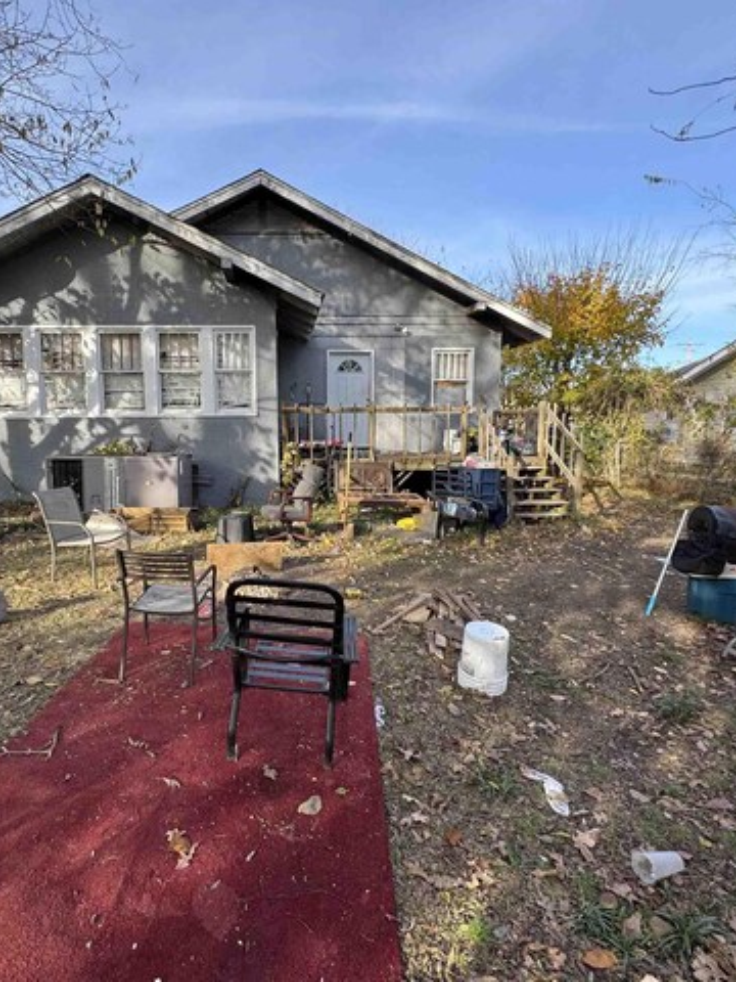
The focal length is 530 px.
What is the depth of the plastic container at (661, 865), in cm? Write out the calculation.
Edge pixels: (631, 867), (685, 868)
Physical span ≈ 24.2 cm
Span in pixels = √((685 − 631)² + (868 − 867)²) = 54 px
Distance from the camera = focal length × physical span ÷ span in pixels = 530 × 24.2 ÷ 54 = 237.5 cm
